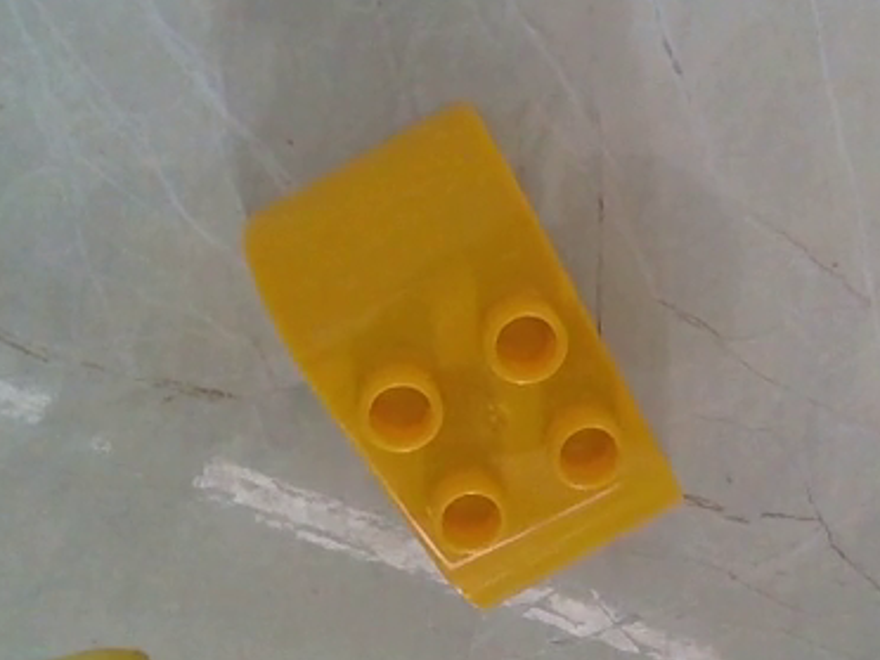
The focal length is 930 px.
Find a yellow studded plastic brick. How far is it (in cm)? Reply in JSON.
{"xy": [467, 356], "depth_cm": 10.7}
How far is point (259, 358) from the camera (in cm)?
12.2
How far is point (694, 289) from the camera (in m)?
0.131
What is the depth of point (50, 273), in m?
0.113
